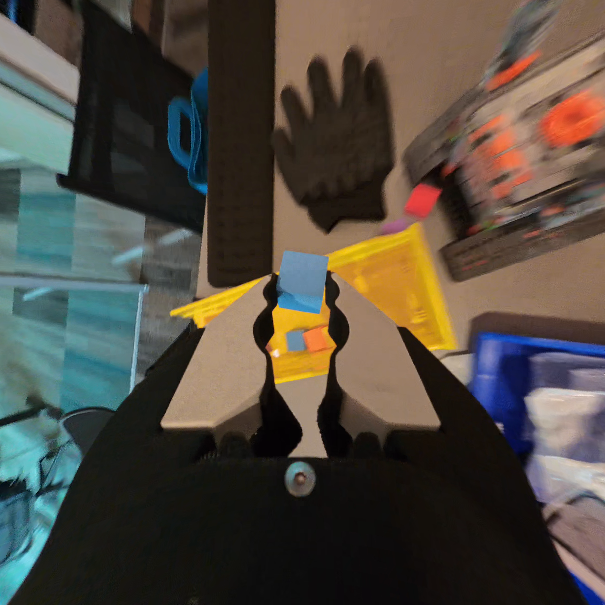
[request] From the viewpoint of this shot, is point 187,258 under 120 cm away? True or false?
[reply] false
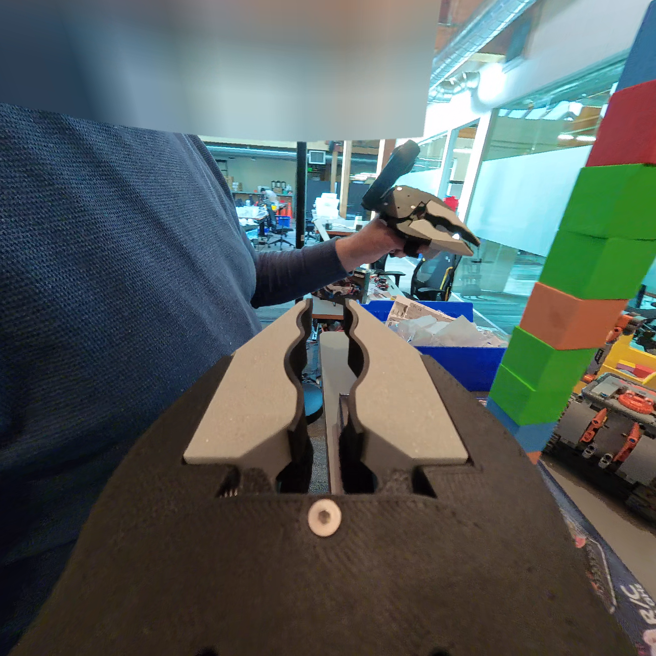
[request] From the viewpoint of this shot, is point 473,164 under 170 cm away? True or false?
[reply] false
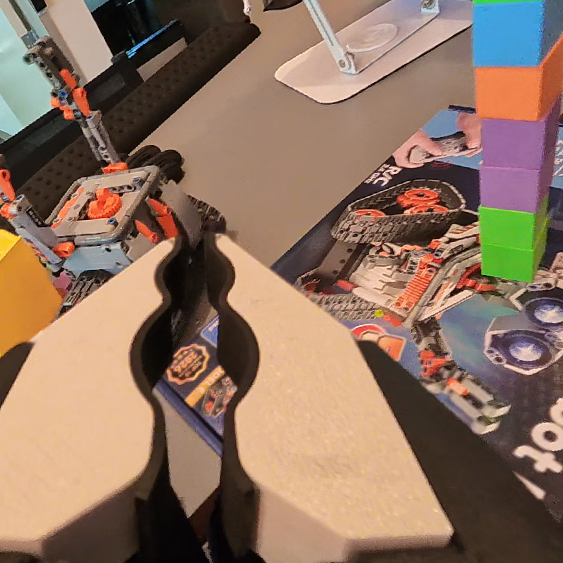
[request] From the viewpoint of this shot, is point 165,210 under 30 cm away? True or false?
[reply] false
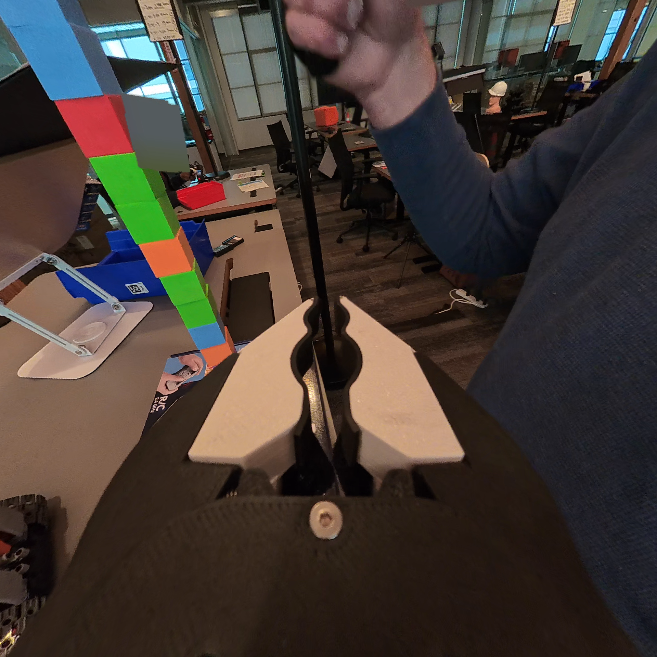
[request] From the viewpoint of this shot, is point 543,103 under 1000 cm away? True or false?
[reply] true
